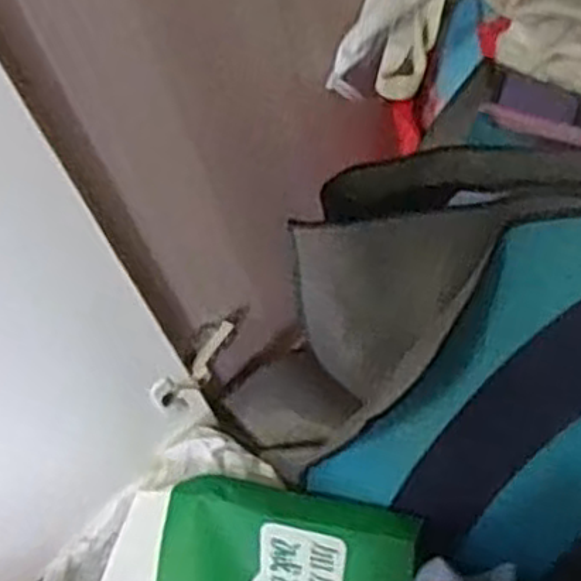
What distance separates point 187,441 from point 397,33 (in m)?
0.467

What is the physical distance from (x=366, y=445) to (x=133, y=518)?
0.857ft

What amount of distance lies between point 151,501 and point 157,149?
35.4cm

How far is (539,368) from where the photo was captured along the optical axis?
80.5 centimetres

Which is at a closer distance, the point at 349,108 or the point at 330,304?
the point at 330,304

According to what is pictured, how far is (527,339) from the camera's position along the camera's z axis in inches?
31.72

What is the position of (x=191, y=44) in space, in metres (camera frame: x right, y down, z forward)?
(-0.076, -0.196, 0.786)

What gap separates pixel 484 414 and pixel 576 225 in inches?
7.72

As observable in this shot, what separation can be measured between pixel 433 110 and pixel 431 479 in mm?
375

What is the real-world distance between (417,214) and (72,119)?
0.281m

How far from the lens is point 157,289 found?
867mm

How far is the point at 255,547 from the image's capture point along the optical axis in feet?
2.932

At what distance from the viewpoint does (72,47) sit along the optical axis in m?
0.708

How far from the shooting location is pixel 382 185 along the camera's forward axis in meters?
0.772

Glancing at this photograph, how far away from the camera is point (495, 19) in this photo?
916 mm

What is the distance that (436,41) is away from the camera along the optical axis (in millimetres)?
924

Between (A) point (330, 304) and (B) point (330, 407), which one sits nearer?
(A) point (330, 304)

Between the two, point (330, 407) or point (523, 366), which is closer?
point (523, 366)

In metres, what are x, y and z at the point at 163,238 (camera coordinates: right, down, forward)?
(-0.111, -0.044, 0.850)

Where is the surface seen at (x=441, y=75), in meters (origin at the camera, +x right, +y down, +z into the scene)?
(0.154, -0.214, 0.928)

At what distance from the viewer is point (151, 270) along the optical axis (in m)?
0.852
